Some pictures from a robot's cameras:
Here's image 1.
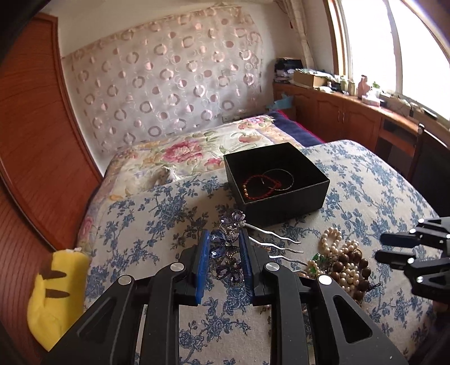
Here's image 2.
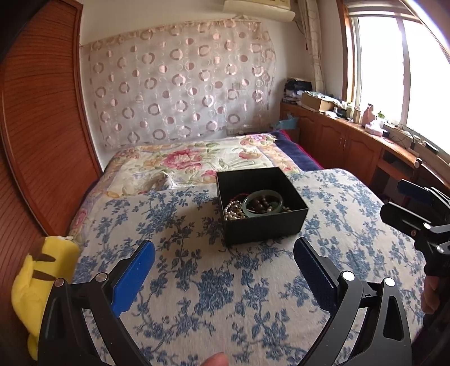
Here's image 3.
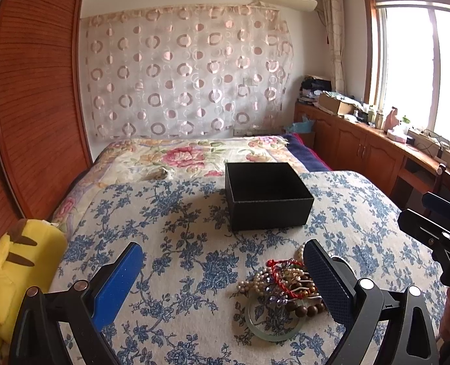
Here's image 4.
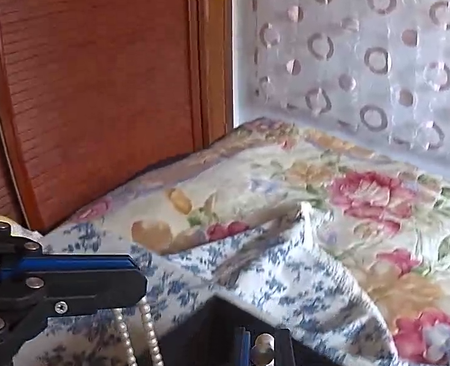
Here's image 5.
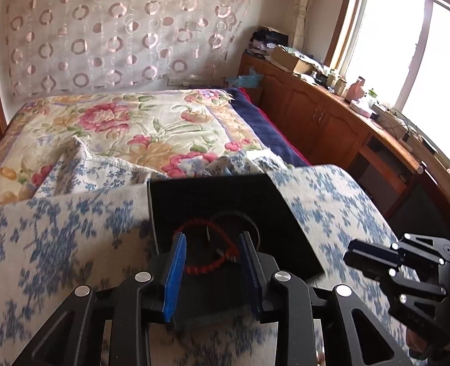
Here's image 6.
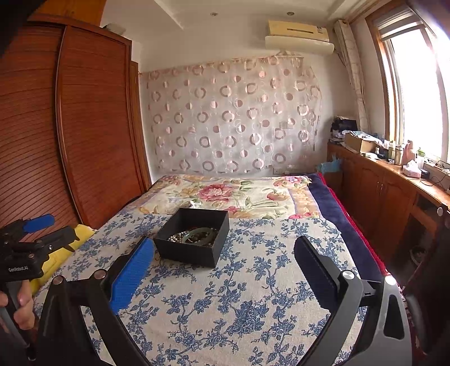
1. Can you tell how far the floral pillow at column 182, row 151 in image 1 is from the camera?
111.7 cm
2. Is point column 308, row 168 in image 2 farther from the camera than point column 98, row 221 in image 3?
Yes
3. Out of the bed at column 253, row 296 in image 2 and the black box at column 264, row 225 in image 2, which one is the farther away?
The black box
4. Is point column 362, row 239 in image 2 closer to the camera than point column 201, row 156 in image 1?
Yes
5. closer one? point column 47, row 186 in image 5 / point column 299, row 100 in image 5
Point column 47, row 186 in image 5
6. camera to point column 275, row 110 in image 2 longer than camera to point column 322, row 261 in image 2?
Yes
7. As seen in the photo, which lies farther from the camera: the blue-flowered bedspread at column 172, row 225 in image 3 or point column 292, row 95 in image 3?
Point column 292, row 95 in image 3
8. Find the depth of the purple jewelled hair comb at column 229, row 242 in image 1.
12.3 cm
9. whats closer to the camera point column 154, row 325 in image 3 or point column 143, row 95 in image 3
Point column 154, row 325 in image 3
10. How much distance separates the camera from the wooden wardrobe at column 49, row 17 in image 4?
81.8 cm
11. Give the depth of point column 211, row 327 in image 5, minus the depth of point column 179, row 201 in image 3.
-22.0 cm
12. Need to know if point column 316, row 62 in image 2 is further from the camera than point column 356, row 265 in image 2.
Yes
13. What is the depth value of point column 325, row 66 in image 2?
143.5 cm
